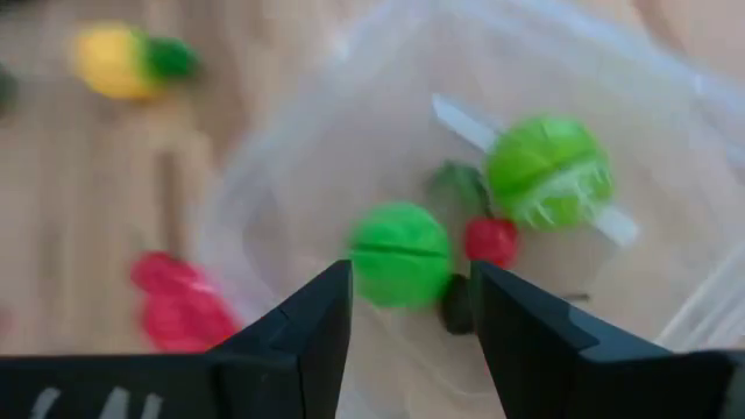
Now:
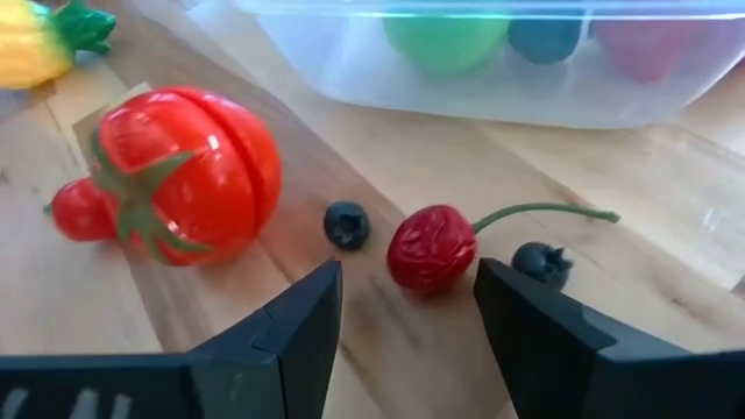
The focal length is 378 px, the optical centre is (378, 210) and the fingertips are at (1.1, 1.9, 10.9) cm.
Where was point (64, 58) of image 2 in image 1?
[156, 85]
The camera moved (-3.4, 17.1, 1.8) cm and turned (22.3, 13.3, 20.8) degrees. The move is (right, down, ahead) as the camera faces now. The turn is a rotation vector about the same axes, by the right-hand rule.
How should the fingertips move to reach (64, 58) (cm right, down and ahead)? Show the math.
Same point in image 1: (156, 85)
Lens distortion: small
Corrected for the turn = (156, 85) rotated by (-22.3, -13.3, -20.8) degrees = (12, 345)
Parallax in y = 345 - 58 = 287 px
Pixels from centre = 345 - 210 = 135 px
Depth = (focal length * move down - pixels from centre * move ahead) / parallax = (378 * 17.1 - 135 * 1.8) / 287 = (6463.8 - 243) / 287 = 6220.8 / 287 = 21.7 cm
Right of the camera: about -18.3 cm
Down from the camera: about -8.8 cm
Offset = (right, down, depth) - fingertips = (-18.3, -8.8, 21.7) - (1.1, 1.9, 10.9) = (-19.4, -10.7, 10.8) cm
Between the fingers? no
